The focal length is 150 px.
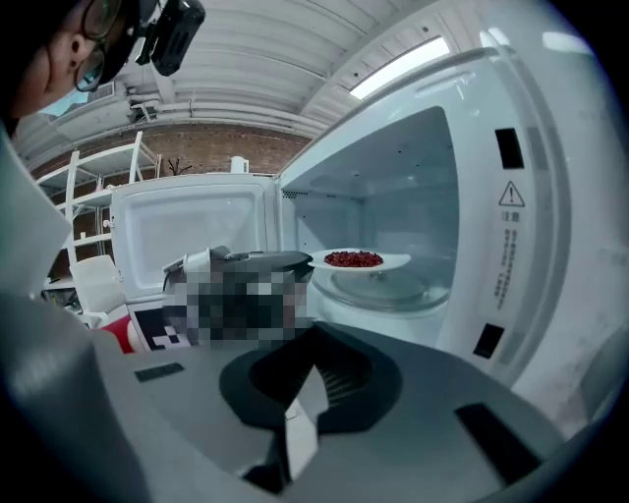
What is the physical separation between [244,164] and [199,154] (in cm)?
83.9

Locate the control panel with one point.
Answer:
(507,227)

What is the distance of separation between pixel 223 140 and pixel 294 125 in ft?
3.390

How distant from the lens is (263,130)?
182.4cm

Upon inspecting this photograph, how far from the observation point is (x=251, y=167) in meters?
1.846

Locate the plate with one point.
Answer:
(385,262)

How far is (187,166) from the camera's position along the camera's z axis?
4.671 ft

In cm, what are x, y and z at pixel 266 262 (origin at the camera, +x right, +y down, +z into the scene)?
(-5.3, 1.7, 15.7)

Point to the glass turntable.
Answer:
(394,290)

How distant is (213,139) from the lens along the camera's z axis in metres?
1.522

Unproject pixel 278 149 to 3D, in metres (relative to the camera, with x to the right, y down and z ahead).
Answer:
(-0.565, -1.481, 1.987)

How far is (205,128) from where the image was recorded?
1429 millimetres

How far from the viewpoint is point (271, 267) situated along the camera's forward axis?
0.507 feet

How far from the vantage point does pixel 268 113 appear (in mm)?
1482

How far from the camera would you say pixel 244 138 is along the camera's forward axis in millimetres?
1715
